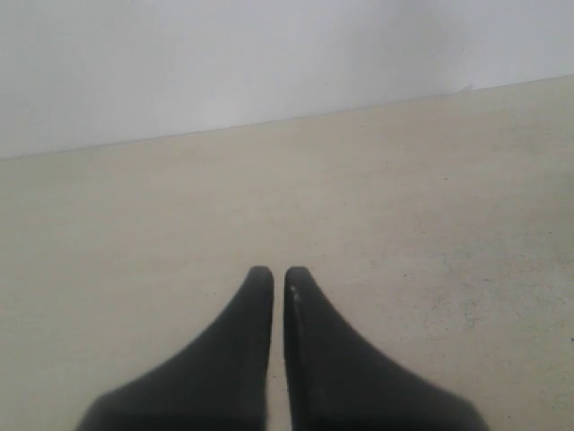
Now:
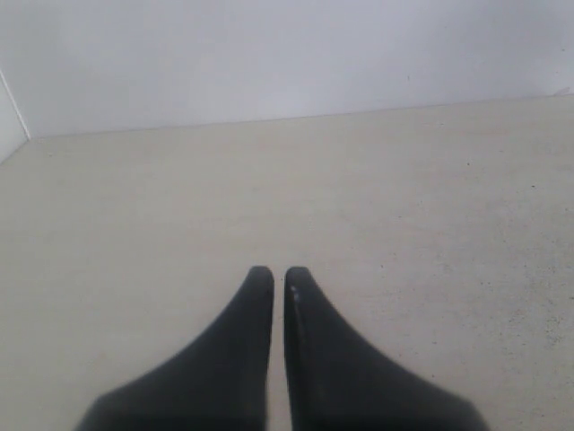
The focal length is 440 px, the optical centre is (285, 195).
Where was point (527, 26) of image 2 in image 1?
[430, 30]
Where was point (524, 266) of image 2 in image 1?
[441, 254]
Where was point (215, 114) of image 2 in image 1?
[137, 131]
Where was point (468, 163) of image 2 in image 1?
[387, 162]
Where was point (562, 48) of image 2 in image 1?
[463, 49]
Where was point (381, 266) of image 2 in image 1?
[311, 269]
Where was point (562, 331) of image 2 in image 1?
[479, 312]
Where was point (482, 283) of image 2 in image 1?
[406, 274]
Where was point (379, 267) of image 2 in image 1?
[310, 270]
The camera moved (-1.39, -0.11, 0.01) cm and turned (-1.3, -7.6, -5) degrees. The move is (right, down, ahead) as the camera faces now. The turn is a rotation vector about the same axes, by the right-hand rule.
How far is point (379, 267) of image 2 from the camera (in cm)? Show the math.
Match in image 1: (310, 270)
Lens distortion: small
Without the rotation = (310, 270) rotated by (1.3, 7.6, 5) degrees = (363, 265)
Disparity in x = 363 - 379 = -16 px
Pixels from centre = 363 - 285 = 78 px
Depth = (focal length * move right - pixels from centre * move ahead) / disparity = (440 * (-1.39) - 78 * 0.01) / (-16) = (-611.6 - 0.78) / (-16) = -612.38 / (-16) = 38.3 cm
